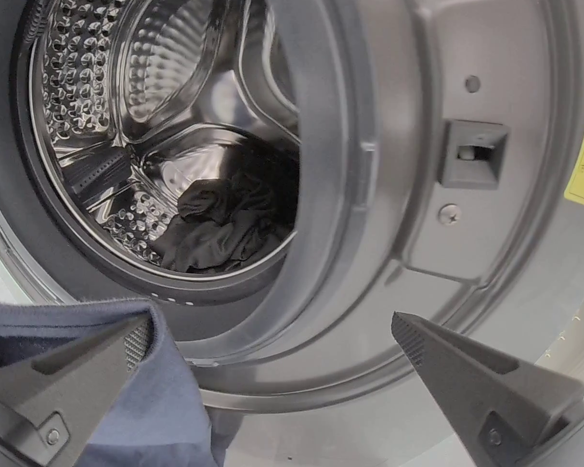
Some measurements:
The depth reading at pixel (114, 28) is 0.261 m.
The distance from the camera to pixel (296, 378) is 0.152 m.
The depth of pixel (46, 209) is 0.190 m.
